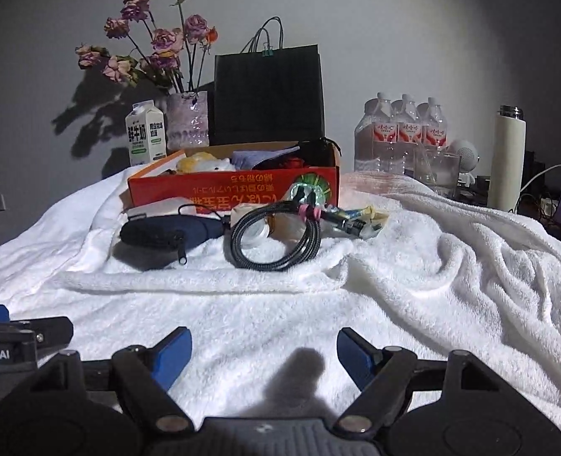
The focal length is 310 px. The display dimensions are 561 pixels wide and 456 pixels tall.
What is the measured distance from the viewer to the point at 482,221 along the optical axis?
0.304 m

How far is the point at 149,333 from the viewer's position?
0.195 metres

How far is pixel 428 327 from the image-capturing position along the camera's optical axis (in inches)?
7.46

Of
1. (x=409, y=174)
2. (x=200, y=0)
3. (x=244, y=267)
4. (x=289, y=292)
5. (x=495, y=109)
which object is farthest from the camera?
(x=200, y=0)

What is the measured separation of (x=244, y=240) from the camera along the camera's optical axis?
31.4 centimetres

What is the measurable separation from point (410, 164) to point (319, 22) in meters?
0.422

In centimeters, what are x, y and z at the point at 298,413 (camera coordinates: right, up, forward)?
(1.0, -9.2, 13.6)

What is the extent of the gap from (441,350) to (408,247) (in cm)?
14.7

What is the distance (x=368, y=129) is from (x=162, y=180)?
51.1 cm

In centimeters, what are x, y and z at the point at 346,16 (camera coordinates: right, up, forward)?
(16.8, 53.0, 63.5)

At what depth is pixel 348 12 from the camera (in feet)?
2.067

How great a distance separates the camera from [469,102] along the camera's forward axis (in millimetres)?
632

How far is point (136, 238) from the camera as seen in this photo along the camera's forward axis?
0.859 feet

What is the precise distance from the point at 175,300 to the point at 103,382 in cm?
16.6

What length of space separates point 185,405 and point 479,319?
0.723ft

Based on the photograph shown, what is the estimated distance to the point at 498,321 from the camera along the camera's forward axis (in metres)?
0.191

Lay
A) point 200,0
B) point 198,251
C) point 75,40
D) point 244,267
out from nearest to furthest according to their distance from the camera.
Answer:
point 244,267 → point 198,251 → point 200,0 → point 75,40

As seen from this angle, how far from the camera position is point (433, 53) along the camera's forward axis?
617 mm

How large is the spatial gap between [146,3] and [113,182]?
407 mm

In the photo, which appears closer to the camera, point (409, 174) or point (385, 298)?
point (385, 298)

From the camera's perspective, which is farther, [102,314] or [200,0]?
[200,0]

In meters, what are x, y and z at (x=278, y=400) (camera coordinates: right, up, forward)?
(0.000, -0.089, 0.144)

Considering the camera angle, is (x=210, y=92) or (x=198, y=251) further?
(x=210, y=92)
